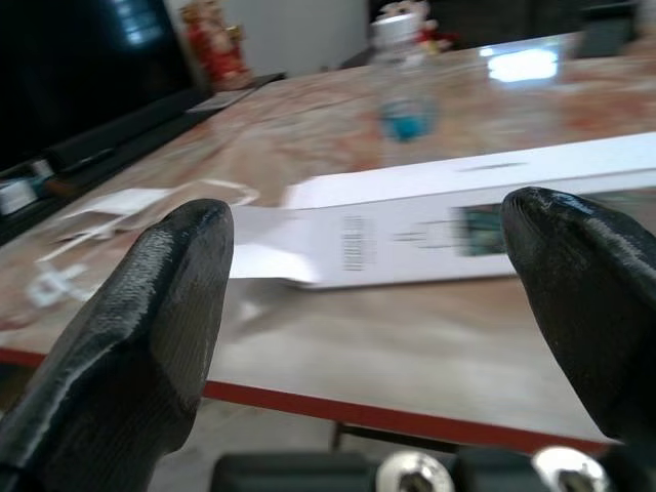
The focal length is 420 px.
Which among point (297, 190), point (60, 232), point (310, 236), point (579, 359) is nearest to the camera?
point (579, 359)

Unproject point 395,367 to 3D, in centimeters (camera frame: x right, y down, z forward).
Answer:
(3.6, 6.7, 21.8)

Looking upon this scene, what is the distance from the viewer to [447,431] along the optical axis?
0.616ft

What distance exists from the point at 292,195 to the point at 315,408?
9.13 inches

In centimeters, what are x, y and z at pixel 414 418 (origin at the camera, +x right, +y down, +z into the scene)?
(4.1, 8.4, 19.4)

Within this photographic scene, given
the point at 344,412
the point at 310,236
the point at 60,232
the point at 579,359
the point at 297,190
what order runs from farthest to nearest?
the point at 60,232, the point at 297,190, the point at 310,236, the point at 344,412, the point at 579,359

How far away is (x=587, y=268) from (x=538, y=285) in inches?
0.65

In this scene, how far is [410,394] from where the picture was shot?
204 millimetres

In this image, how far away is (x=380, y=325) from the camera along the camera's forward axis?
243 mm

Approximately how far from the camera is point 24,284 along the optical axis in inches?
15.11

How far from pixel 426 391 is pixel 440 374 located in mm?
12

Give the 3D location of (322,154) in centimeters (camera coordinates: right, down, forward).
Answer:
(-0.6, -11.5, 55.9)

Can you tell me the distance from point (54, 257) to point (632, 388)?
1.581 feet

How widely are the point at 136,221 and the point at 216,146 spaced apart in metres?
0.306

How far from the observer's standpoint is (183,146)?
769 mm

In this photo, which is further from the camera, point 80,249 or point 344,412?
point 80,249

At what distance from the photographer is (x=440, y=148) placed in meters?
0.483

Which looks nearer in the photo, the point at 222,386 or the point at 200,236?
the point at 200,236

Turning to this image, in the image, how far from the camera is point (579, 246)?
0.231 ft

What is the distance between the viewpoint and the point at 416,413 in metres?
0.195

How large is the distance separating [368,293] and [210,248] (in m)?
0.195

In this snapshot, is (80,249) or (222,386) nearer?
(222,386)

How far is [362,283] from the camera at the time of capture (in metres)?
0.268
